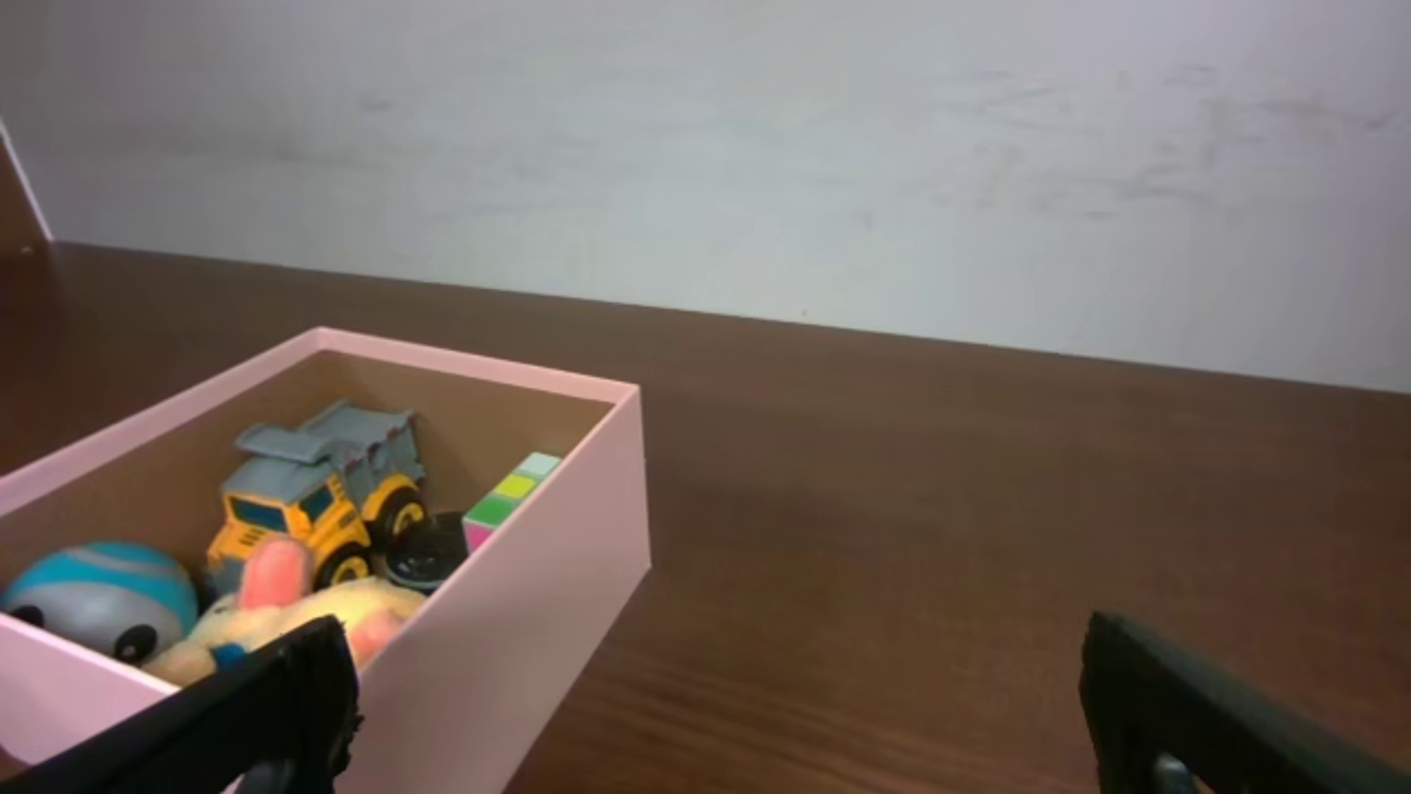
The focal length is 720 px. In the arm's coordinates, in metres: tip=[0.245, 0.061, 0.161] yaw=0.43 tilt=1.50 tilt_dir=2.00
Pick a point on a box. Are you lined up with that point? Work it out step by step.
Box: pixel (530, 596)
Spot straight below the gripper: below the picture
Offset right in the picture: about -0.061 m
Offset up in the picture: about 0.119 m
Picture right, in the arm's axes = (cos(yaw), sin(yaw)) = (cos(0.43), sin(0.43)) = (0.909, 0.417)
Picture up, in the arm's axes = (-sin(yaw), cos(yaw)) = (-0.417, 0.909)
Move = offset right * picture right + offset up * picture up = -0.061 * (0.909, 0.417) + 0.119 * (-0.417, 0.909) = (-0.105, 0.083) m
Target = tip + move = (0.245, 0.061) + (-0.105, 0.083) = (0.140, 0.144) m
Distance to move = sqrt((-0.105)^2 + 0.083^2) = 0.134 m
Lined up (within 0.02 m)? 0.134 >= 0.02, so no
